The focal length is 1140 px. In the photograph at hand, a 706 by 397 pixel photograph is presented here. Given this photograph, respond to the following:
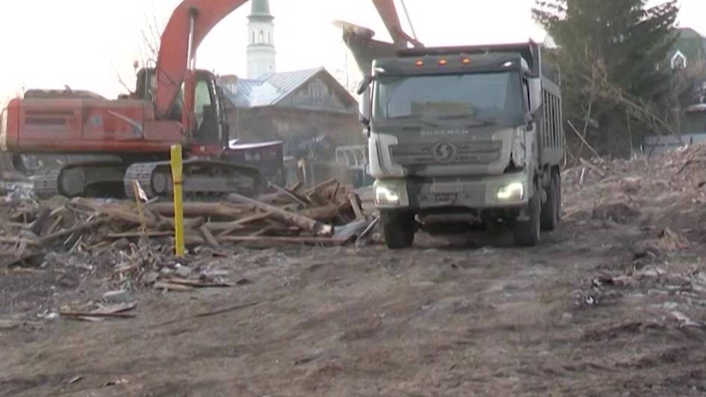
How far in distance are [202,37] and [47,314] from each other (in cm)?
871

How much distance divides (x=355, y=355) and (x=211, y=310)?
2.98 metres

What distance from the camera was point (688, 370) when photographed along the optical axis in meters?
7.84

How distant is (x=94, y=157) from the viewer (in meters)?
20.0

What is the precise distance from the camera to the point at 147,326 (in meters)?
10.7

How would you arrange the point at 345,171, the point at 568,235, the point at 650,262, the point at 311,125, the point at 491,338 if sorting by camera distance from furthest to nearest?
the point at 311,125 > the point at 345,171 > the point at 568,235 > the point at 650,262 > the point at 491,338

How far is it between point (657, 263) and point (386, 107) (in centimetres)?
403

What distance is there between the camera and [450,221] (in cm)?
1546

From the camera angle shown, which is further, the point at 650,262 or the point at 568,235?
the point at 568,235

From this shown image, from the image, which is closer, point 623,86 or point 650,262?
point 650,262

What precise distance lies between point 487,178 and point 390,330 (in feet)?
17.1

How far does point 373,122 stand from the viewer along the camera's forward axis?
589 inches

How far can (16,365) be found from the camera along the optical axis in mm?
9192

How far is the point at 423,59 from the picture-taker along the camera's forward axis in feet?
49.7

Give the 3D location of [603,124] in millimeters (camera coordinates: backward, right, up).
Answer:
(-46264, 10333, 3065)

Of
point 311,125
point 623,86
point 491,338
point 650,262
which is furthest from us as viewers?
point 311,125

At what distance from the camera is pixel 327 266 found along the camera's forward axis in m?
14.2

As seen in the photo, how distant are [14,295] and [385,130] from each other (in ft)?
16.1

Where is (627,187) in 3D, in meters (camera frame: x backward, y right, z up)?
(-27.24, 6.67, 0.26)

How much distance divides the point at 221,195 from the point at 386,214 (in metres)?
4.92

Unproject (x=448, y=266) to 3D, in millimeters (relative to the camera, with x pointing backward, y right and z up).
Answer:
(-13697, 1153, -823)

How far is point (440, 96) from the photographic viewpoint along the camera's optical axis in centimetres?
1477

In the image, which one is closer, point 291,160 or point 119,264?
point 119,264
